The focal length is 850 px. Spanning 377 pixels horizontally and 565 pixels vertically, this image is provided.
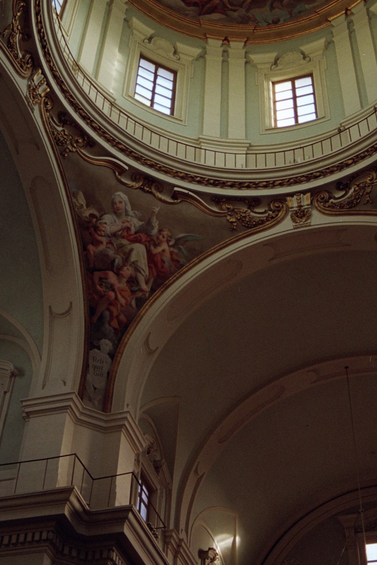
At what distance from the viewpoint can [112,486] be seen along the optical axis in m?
11.8

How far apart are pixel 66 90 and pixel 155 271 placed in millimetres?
3229

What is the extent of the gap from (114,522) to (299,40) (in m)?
10.5

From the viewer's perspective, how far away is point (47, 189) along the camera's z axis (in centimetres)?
1317

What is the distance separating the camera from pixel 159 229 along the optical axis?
13.9 m

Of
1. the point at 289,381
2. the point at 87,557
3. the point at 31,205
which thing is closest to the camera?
the point at 87,557

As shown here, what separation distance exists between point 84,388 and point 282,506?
685 centimetres

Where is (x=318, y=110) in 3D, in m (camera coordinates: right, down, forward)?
(2.43, -3.20, 15.69)

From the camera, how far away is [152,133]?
48.2 ft

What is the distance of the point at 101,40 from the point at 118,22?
95 cm

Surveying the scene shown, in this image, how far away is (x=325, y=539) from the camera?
1771 centimetres

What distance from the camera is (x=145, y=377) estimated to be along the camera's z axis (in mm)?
13627

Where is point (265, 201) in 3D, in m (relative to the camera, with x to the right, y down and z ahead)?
(1.29, -1.36, 14.11)

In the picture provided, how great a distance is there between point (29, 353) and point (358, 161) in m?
6.07

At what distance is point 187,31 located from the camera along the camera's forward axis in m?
17.1

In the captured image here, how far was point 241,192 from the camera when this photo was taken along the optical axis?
1411 centimetres

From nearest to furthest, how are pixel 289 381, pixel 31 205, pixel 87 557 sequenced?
1. pixel 87 557
2. pixel 31 205
3. pixel 289 381

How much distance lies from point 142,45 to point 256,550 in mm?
10443

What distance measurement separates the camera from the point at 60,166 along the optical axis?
13129 mm

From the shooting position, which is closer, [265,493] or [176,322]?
[176,322]

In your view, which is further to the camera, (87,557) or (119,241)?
(119,241)

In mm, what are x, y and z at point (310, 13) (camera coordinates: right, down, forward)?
(2475, -5455, 16994)
